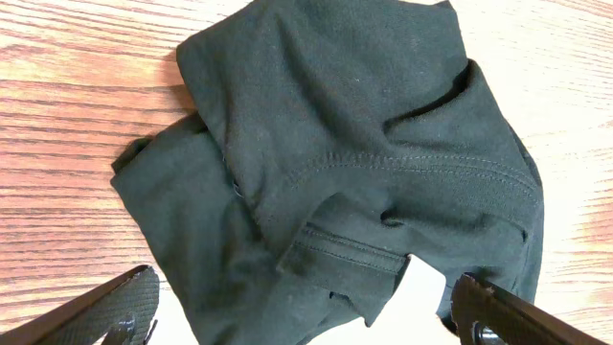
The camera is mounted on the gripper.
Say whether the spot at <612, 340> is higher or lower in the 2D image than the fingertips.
lower
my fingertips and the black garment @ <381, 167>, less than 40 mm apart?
no
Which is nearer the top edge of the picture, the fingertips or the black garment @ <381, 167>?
the black garment @ <381, 167>
